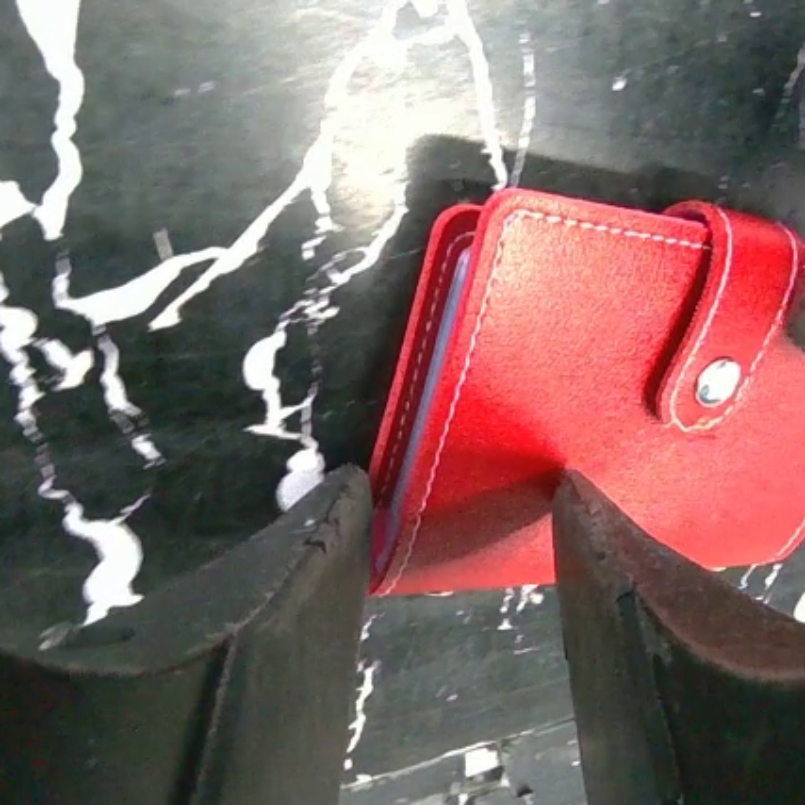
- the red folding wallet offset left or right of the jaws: right by 2.5 centimeters
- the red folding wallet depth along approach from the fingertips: 0.8 centimeters
